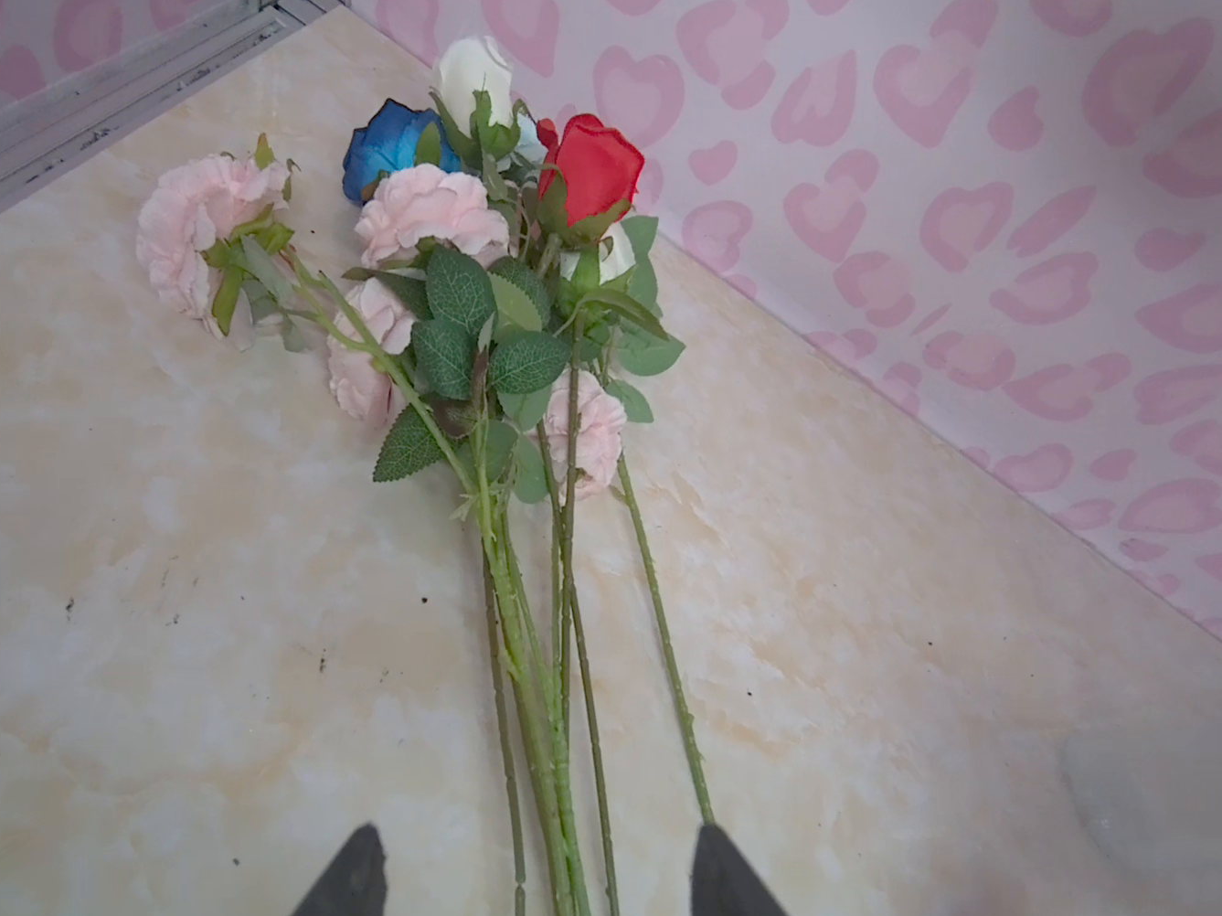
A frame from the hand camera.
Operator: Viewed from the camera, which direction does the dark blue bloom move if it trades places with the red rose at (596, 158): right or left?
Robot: right
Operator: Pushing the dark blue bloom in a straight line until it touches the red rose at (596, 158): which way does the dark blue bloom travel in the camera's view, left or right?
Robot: right
